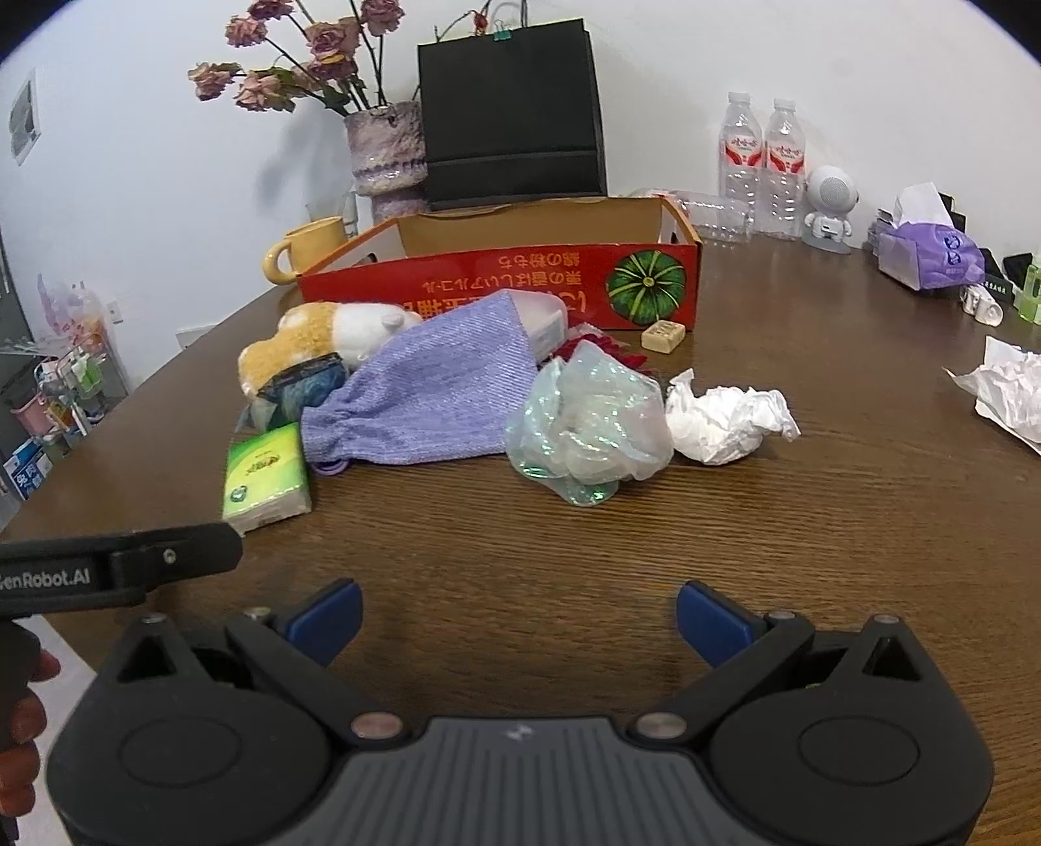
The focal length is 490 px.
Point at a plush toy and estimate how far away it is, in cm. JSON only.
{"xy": [306, 339], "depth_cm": 30.5}
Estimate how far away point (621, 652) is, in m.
0.162
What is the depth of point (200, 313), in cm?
107.5
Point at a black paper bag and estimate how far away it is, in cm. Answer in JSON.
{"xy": [511, 111], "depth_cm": 53.4}
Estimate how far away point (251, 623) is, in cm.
7.9
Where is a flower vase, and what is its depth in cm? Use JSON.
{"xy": [384, 157], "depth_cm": 60.7}
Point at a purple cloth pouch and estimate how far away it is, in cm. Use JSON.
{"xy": [430, 397], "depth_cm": 27.1}
